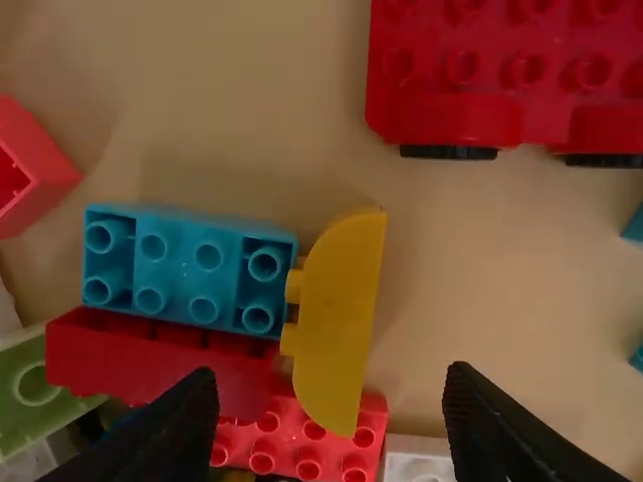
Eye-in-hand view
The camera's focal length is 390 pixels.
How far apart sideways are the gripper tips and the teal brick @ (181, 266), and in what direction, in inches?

left by 1.8 in

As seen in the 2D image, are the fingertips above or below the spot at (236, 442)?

above

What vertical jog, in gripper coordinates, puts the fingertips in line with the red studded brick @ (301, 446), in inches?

down by 2.0 in

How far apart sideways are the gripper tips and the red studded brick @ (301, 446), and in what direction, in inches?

left by 0.4 in

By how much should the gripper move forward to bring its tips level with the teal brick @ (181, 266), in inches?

1.2 in

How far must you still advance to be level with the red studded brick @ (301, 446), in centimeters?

2.2 cm

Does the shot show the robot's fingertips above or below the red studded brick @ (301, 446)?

above

